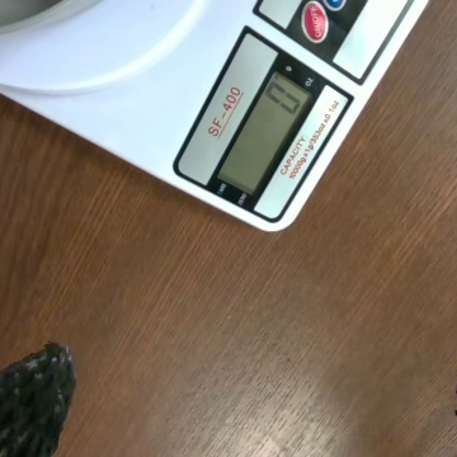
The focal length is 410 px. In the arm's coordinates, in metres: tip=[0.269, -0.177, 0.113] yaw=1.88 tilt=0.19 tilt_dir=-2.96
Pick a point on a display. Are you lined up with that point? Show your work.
Display: at (286, 99)
Where the gripper would land: (266, 231)
Gap right in the picture ≈ 0.008 m
Gap up in the picture ≈ 0.065 m
Picture right, in the arm's axes = (cos(yaw), sin(yaw)) = (cos(1.88), sin(1.88)) = (-0.304, 0.953)
Picture up, in the arm's axes = (-sin(yaw), cos(yaw)) = (-0.953, -0.304)
Move = gap right · picture right + gap up · picture up = 0.008 · (-0.304, 0.953) + 0.065 · (-0.953, -0.304) = (-0.064, -0.012) m
Target = tip + move = (0.269, -0.177) + (-0.064, -0.012) = (0.205, -0.189) m
Length of the move = √((-0.064)² + (-0.012)²) = 0.065 m
Lined up (within 0.02 m)? 0.065 ≥ 0.02, so no
